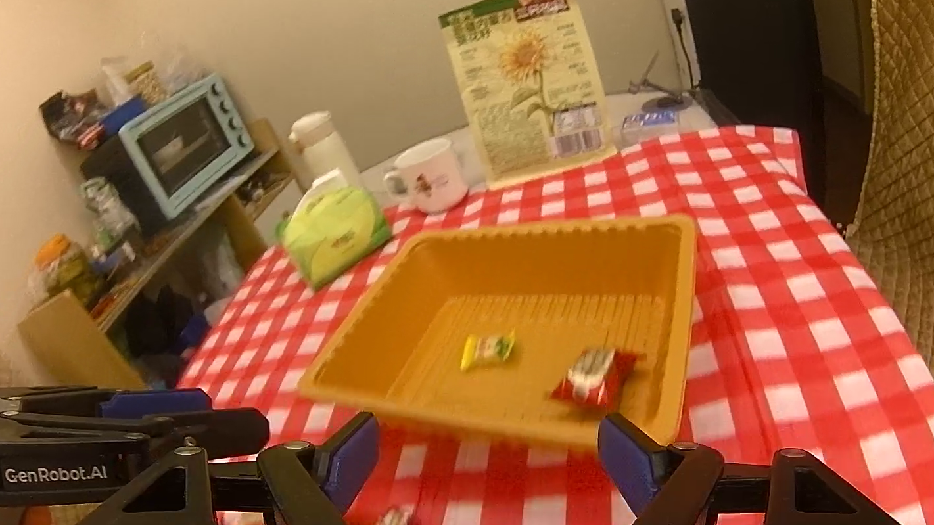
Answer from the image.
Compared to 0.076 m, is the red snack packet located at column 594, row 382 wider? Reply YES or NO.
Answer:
NO
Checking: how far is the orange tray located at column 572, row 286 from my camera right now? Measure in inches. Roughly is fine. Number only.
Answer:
17
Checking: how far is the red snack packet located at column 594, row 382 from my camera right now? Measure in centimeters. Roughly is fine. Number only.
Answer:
32
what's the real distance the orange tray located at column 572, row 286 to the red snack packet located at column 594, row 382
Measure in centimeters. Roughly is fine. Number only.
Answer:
13
